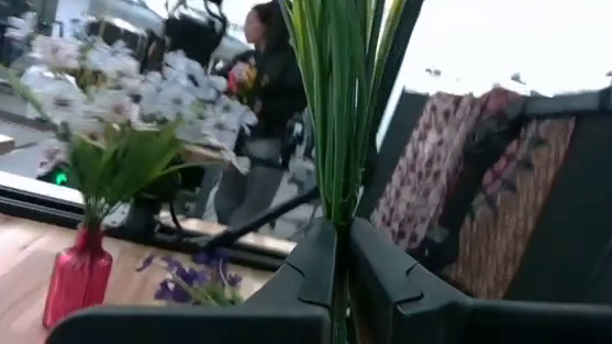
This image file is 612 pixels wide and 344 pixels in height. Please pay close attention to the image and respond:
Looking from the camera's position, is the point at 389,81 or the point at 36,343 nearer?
the point at 36,343

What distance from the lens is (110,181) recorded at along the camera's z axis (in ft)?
1.24

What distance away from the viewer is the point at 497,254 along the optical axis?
2.28 m

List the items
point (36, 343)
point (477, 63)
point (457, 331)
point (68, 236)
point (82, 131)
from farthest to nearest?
1. point (477, 63)
2. point (68, 236)
3. point (36, 343)
4. point (82, 131)
5. point (457, 331)

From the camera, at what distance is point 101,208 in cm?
38.9

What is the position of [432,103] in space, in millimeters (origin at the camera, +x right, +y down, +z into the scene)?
(1236, -667, 3472)

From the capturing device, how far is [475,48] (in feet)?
12.12

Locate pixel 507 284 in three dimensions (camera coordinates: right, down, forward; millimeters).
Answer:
(1239, 690, 2158)

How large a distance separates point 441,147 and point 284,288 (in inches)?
130.91

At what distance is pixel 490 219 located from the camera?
2.40 meters

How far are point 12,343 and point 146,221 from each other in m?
0.30

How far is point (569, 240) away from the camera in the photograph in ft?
6.26

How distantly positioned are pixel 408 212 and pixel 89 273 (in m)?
3.16

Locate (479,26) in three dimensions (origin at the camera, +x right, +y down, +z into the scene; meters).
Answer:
(1.750, -1.463, 3.560)

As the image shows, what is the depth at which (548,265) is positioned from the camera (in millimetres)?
1973

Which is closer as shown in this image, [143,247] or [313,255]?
[313,255]

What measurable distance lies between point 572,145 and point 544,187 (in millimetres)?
285

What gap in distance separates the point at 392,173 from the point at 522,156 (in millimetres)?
1507

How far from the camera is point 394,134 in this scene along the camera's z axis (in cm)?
386.7

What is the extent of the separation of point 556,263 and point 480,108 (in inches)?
51.98

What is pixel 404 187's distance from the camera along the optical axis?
11.411 feet

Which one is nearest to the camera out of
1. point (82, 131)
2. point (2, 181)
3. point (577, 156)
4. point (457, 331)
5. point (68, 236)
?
point (457, 331)

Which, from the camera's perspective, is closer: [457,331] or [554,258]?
[457,331]
